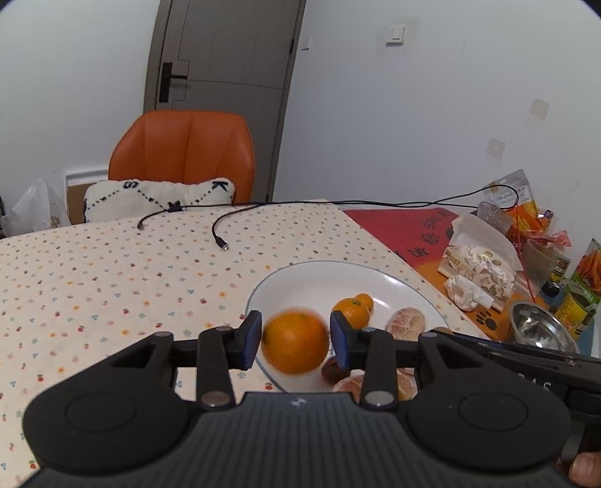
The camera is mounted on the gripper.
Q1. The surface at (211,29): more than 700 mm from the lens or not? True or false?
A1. True.

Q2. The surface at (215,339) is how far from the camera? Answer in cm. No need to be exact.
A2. Approx. 9 cm.

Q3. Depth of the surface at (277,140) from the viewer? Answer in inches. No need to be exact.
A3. Approx. 68 in.

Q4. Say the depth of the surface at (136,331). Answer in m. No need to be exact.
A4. Approx. 0.23 m.

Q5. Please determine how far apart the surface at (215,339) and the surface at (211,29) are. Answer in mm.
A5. Approx. 1713 mm.

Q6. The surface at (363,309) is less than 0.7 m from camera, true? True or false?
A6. True.

